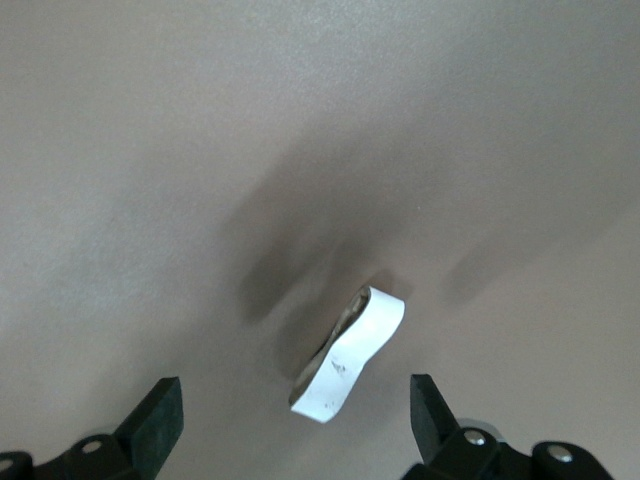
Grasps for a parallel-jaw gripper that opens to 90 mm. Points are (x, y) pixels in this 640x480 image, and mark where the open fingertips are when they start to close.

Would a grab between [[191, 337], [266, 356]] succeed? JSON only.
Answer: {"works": false, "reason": "misses"}

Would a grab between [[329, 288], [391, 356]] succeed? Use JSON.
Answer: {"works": true}

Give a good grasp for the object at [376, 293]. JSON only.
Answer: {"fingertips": [[302, 332], [378, 365]]}

